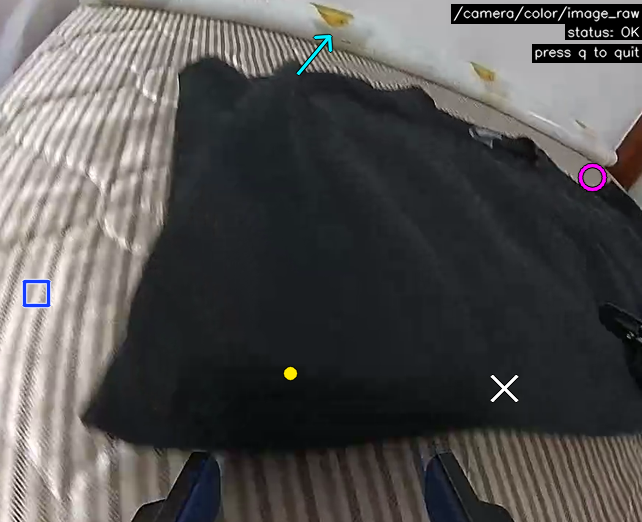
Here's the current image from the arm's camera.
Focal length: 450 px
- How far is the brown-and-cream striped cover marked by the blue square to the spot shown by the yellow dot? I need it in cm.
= 9.8
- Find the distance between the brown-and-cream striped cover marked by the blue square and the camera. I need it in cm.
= 14.0
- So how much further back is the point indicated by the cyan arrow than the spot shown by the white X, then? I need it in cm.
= 30.8
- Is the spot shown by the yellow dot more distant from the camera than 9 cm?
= Yes
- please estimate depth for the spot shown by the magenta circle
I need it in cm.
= 62.2
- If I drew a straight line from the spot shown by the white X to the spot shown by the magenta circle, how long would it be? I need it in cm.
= 60.2
